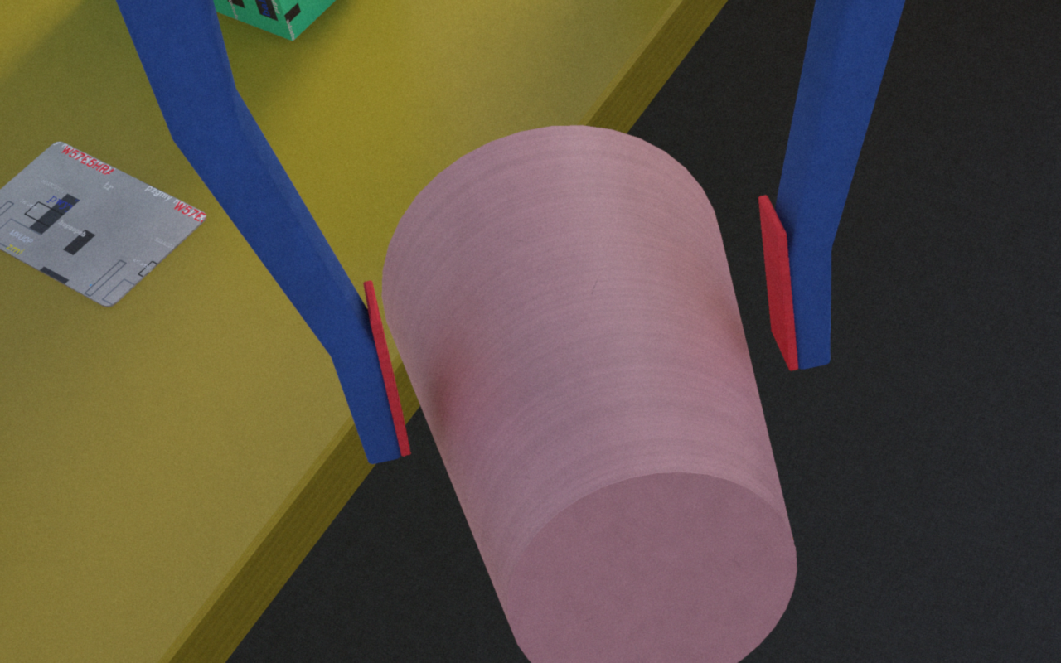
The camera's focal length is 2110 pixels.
range offset the card at pixel (90, 223) behind the cup at pixel (593, 398) (feet): 1.4
point (792, 498) camera range (feet): 4.9
sensor-to-point (596, 644) distance (feet): 1.2
closer to camera (point (1056, 621) vs point (775, 36)): point (1056, 621)
point (859, 25) depth (feet): 1.2
the cup at pixel (593, 398) ↔ the card at pixel (90, 223) distance (feet): 1.6
